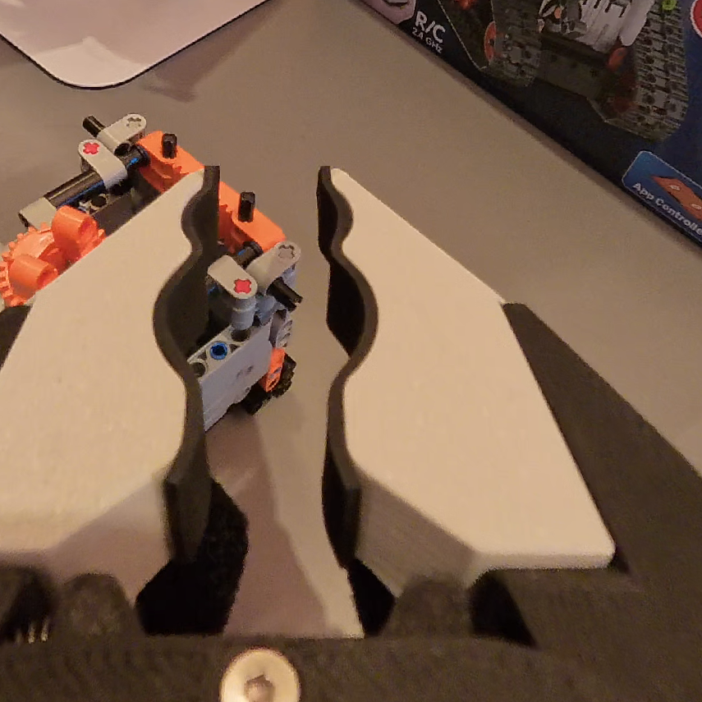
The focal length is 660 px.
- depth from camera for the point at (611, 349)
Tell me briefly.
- About 11.7 inches from the camera.
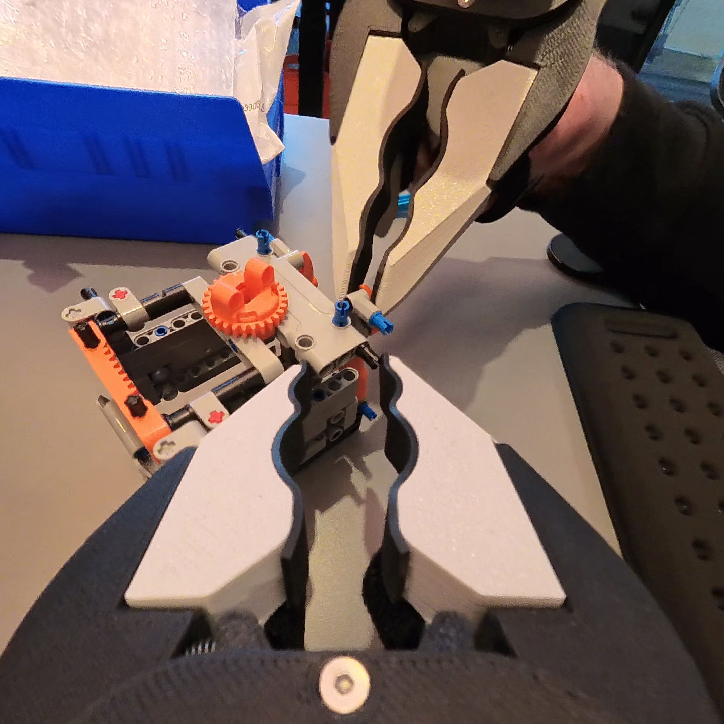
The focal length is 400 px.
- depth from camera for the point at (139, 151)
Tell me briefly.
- About 10.1 inches from the camera.
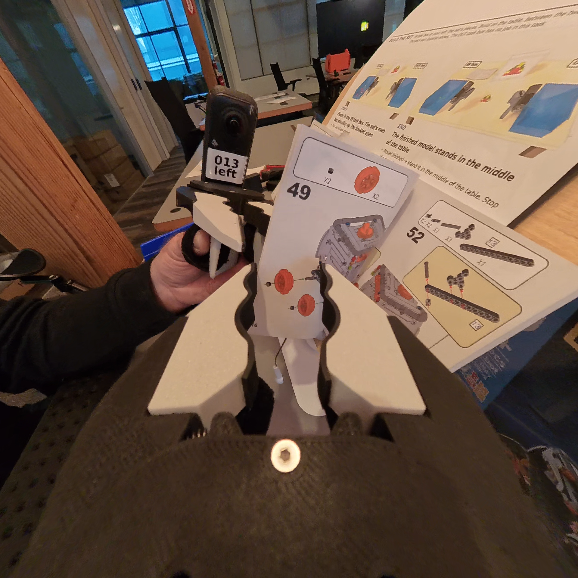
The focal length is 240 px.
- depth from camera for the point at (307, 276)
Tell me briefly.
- About 6.0 inches from the camera.
